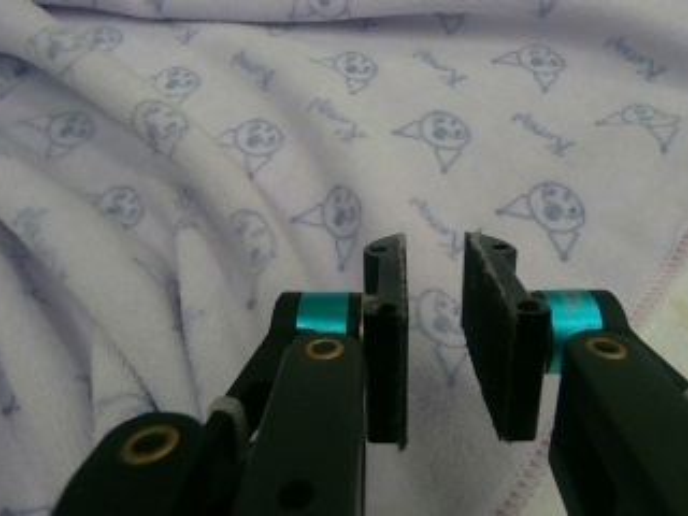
A string stretched from pixel (136, 52) to pixel (478, 130) would measure 161 mm.
In camera coordinates, the printed cloth at (287, 162) has a depth of 180 mm.
When pixel (136, 52) and pixel (76, 211) are compared by distance to the camera, the closer is pixel (76, 211).
In camera coordinates, pixel (256, 282) has a depth of 148 mm.
The estimated distance from pixel (142, 222) to the printed cloth at (287, 162) is 55 mm.
Relative to the camera, pixel (478, 130) sits at a depth of 179 mm.
Looking through the camera, pixel (142, 222) is about 171 mm away.
